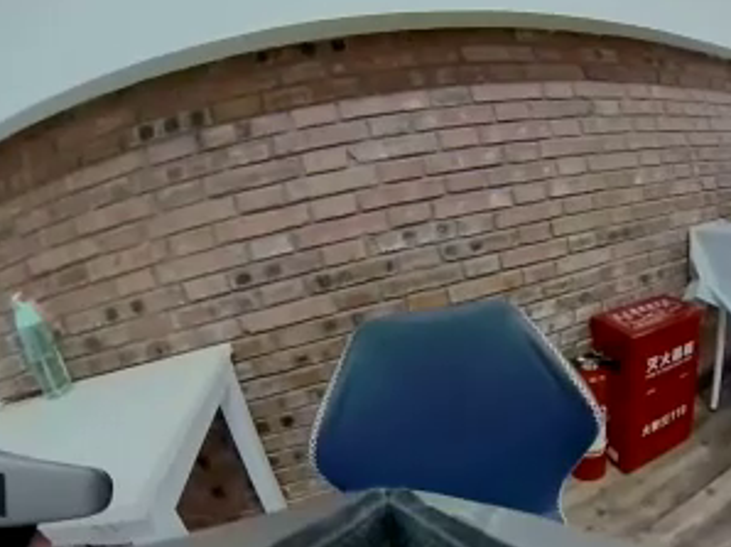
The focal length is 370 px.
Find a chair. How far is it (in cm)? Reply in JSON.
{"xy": [459, 393], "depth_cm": 57.8}
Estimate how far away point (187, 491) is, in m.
0.969
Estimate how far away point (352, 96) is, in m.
0.843
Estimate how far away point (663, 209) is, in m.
1.113
